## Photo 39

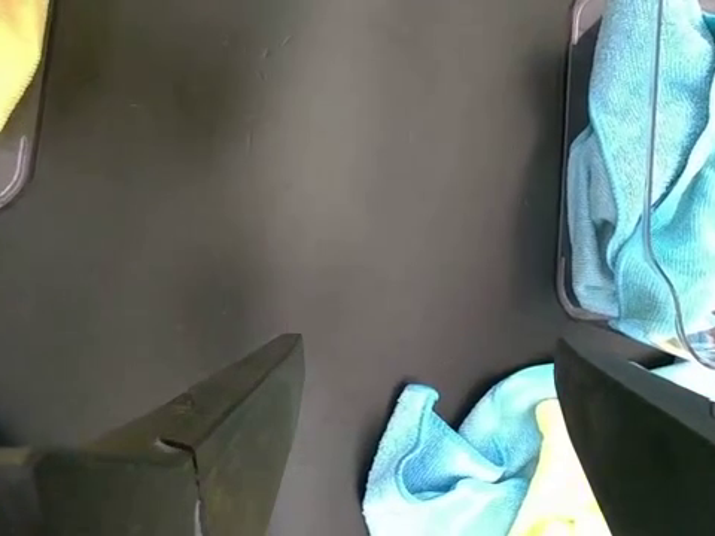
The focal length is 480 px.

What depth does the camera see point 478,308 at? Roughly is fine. 0.30 metres
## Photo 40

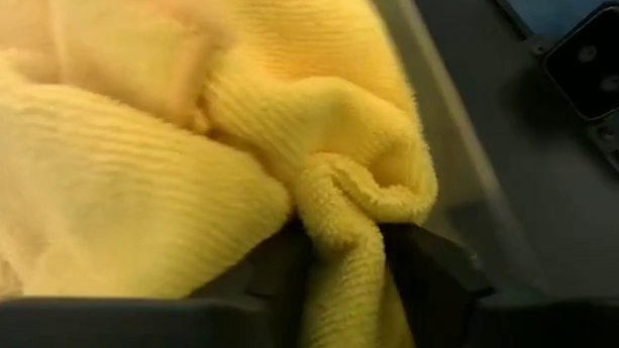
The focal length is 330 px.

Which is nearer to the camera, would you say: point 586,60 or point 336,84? point 336,84
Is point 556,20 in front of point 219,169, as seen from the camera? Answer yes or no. no
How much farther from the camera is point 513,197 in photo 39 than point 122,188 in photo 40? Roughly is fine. 0.23 metres
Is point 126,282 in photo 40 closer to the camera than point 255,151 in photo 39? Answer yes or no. yes
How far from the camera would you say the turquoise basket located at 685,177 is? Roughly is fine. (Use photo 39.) 0.26 metres
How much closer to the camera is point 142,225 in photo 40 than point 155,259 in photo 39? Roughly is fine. 0.18 metres
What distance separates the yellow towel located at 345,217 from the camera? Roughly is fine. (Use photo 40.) 0.09 metres
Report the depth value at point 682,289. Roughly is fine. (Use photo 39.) 0.24 metres
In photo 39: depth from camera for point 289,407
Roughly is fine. 0.09 metres
